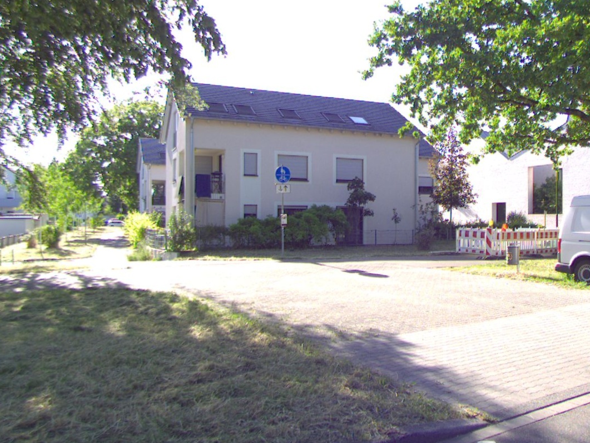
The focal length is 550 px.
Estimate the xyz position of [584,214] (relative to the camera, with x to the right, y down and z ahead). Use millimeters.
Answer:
(6746, -157, 12180)

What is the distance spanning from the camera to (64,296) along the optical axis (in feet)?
31.6

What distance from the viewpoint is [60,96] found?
57.1 feet

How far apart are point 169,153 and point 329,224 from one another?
1217 centimetres

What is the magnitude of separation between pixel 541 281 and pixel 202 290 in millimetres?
7414

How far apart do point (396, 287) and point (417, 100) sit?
847 centimetres

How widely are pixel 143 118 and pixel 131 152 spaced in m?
4.49

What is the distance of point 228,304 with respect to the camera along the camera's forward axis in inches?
376

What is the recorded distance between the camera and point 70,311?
326 inches

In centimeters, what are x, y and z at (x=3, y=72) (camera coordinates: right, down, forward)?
(-868, -433, 1776)

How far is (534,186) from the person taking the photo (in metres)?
49.4

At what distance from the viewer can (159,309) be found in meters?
8.24

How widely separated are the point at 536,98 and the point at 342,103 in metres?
20.3

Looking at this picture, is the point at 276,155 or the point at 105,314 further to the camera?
the point at 276,155

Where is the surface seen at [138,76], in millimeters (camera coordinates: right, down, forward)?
(-1962, -1778, 7308)

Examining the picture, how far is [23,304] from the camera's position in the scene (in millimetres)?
8927

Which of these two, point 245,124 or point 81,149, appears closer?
point 245,124

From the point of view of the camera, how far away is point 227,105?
3260 cm

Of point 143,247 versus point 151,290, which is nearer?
point 151,290

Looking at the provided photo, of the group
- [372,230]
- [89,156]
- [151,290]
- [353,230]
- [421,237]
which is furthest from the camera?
[89,156]

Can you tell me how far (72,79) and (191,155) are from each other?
14.6m

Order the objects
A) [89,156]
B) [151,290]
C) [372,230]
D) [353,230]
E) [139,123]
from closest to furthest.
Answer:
1. [151,290]
2. [353,230]
3. [372,230]
4. [139,123]
5. [89,156]

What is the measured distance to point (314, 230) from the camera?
1143 inches
